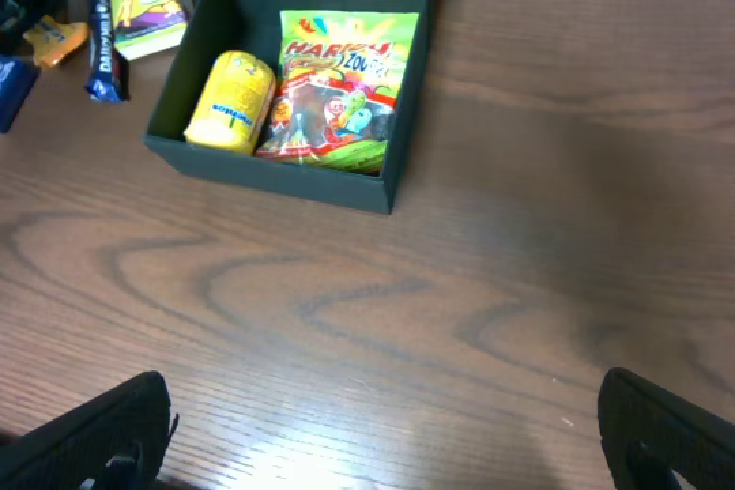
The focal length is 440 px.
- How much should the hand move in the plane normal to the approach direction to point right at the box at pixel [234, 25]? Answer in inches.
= left: 5.7, up: 3.4
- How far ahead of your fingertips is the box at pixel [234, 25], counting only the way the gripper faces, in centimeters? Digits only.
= 41.2
